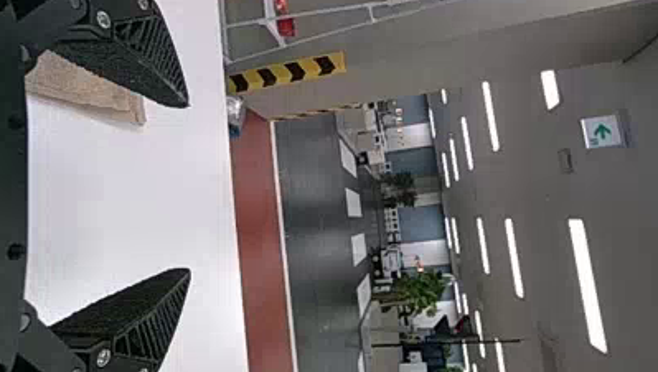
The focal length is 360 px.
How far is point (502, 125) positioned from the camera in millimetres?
5724

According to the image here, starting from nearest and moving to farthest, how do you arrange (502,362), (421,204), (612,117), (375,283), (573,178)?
(612,117)
(573,178)
(502,362)
(375,283)
(421,204)

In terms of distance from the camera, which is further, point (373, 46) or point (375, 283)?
point (375, 283)

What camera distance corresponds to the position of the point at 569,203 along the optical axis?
3680mm

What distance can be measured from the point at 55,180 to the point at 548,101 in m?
4.371

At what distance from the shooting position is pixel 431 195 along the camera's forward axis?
1078.5cm

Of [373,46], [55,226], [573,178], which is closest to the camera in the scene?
[55,226]

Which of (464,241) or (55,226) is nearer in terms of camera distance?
(55,226)

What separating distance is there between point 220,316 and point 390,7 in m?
2.110

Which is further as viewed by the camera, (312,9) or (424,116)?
(424,116)

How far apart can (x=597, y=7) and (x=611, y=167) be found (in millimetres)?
1560

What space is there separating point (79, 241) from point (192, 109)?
8.66 inches

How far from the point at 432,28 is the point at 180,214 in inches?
78.93

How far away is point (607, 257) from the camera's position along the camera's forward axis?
10.154ft

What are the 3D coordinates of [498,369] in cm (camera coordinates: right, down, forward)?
(372.7, 404.0, 781.1)

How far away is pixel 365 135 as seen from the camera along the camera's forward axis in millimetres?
8789

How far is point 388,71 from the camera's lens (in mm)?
2299

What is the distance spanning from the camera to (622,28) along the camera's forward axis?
206.7 cm

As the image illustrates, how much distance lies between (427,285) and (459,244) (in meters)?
1.951

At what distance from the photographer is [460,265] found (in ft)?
33.875

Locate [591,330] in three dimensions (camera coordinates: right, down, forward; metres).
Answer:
(2.557, 1.409, 3.474)

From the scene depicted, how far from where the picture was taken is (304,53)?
2170mm

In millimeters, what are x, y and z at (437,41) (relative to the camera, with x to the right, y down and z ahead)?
(611, -811, 2006)
